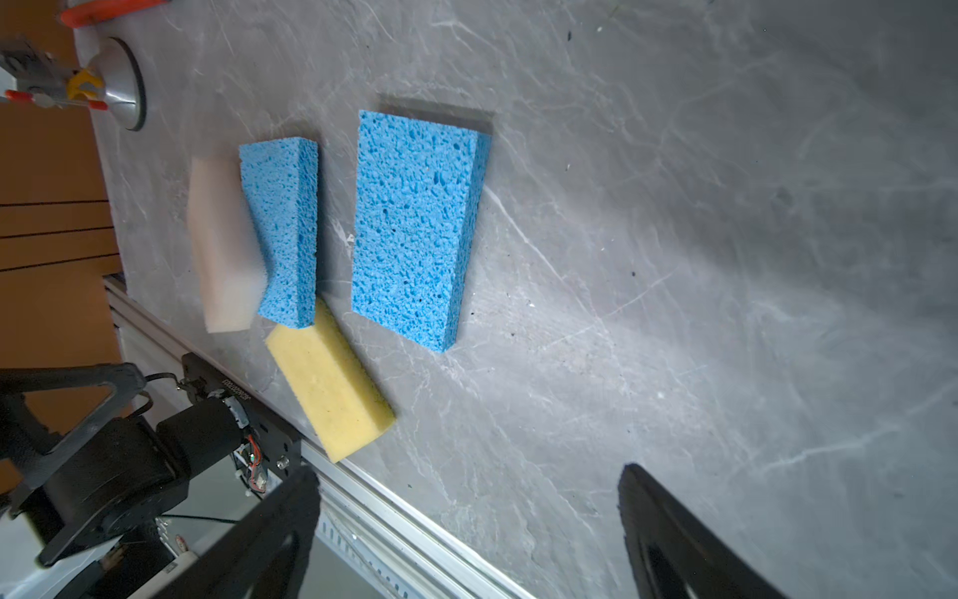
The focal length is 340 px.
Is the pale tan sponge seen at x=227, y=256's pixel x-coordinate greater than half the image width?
no
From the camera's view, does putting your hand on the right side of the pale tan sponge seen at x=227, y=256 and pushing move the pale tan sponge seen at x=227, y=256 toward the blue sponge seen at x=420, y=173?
no
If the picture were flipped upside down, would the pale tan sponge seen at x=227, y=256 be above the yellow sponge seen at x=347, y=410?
no
